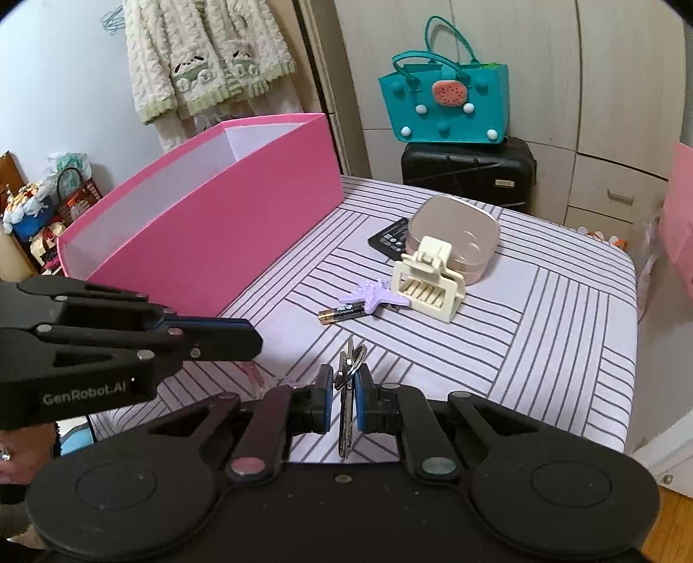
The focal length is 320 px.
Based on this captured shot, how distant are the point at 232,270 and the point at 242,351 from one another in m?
0.134

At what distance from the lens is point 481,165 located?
67.5 cm

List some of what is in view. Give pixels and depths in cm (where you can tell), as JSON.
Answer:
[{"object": "rose-gold case", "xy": [455, 236]}, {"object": "purple starfish clip", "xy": [374, 296], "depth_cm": 23.9}, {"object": "striped bench", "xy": [541, 328], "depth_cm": 20.3}, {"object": "black battery pack", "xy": [387, 237], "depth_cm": 29.3}, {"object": "small battery", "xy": [341, 312], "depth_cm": 24.4}]

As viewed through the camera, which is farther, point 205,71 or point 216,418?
point 205,71

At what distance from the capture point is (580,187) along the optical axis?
736mm

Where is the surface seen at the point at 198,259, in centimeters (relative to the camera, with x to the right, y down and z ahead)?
(-11.6, -3.4, 24.1)

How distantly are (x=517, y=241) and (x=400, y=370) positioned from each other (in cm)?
17.4

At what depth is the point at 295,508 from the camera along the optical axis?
45 millimetres

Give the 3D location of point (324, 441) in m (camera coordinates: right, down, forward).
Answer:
(-0.011, 0.084, 0.181)

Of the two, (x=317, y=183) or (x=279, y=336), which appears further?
(x=317, y=183)

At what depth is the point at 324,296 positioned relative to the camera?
268 millimetres

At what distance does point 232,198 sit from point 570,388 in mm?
289

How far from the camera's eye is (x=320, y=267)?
295 millimetres

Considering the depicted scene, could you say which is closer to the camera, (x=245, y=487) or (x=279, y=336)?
(x=245, y=487)

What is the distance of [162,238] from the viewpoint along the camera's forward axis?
208mm

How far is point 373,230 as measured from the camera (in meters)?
0.319

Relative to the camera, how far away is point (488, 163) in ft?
2.188

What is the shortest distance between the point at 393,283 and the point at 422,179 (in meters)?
0.640
